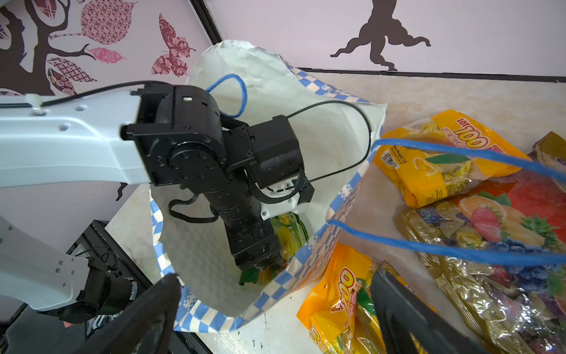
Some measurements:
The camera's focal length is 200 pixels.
With respect to the TCP, which is closer, the green packet near 289,229 or the yellow-orange packet near 431,176?
1) the green packet
2) the yellow-orange packet
1)
Along the approach direction, how far must the gripper still advance to reach the blue-checked paper bag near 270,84?
1) 257 millimeters
2) 550 millimeters
1)
How far must the arm move sideways so the gripper is aligned with the blue-checked paper bag?
Left by 3 millimeters.
